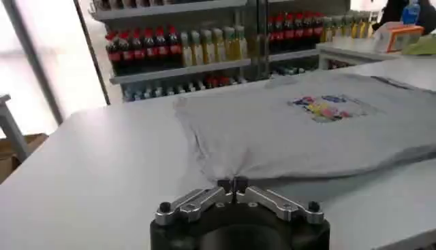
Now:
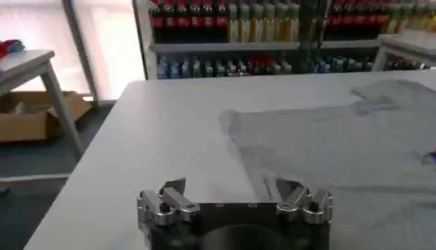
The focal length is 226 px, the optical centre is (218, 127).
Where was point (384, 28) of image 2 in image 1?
[323, 38]
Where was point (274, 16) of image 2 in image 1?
[223, 39]
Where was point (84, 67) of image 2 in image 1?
[52, 110]
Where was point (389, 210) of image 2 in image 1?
[259, 178]
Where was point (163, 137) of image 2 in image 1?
[90, 152]
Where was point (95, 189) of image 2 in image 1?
[13, 201]
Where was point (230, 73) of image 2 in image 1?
hidden
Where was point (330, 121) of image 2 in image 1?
[242, 119]
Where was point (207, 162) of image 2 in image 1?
[122, 165]
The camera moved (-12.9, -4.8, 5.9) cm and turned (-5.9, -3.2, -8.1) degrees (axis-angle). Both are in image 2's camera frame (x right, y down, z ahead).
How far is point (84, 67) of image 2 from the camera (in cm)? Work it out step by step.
In image 1: (52, 110)
Lens distortion: small
With the camera's turn undone = (52, 110) rotated by (5.9, 3.2, 8.1) degrees = (73, 65)
Disparity in x = 73 − 84 = -11 px
Pixels from centre = 73 − 218 = -145 px
Depth = (focal length × move right − pixels from centre × move ahead) / disparity = (226 × (-12.9) − (-145) × 5.9) / (-11) = (-2915.4 − (-855.5)) / (-11) = -2059.9 / (-11) = 187.3 cm
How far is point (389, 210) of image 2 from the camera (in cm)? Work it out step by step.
In image 1: (259, 178)
Lens distortion: small
With the camera's turn undone = (259, 178) rotated by (5.9, 3.2, 8.1) degrees = (265, 161)
Disparity in x = 265 − 389 = -124 px
Pixels from centre = 265 − 218 = 47 px
Depth = (focal length × move right − pixels from centre × move ahead) / disparity = (226 × (-12.9) − 47 × 5.9) / (-124) = (-2915.4 − 277.3) / (-124) = -3192.7 / (-124) = 25.7 cm
